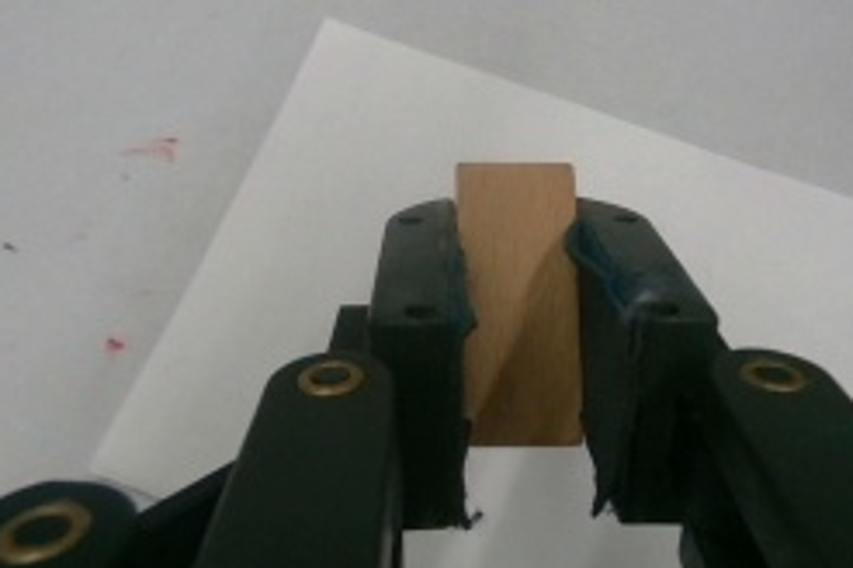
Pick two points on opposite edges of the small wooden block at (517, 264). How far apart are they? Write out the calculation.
Physical size ≈ 4.0 cm
Edge pixels: (514, 166), (524, 446)
Apparent size = √((524 − 514)² + (446 − 166)²) = 280 px
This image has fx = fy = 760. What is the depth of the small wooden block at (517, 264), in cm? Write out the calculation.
Depth = focal length × physical size ÷ apparent size = 760 × 4.0 ÷ 280 = 10.9 cm
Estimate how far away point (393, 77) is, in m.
0.17
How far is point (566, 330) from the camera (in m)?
0.11
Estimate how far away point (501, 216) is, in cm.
10.8
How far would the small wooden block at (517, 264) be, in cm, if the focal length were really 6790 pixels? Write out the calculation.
Depth = focal length × physical size ÷ apparent size = 6790 × 4.0 ÷ 280 = 97.0 cm
